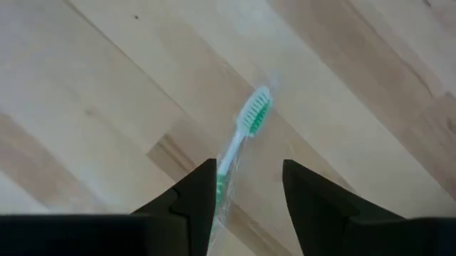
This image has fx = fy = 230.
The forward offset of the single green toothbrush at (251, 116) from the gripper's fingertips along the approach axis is 5.1 centimeters.
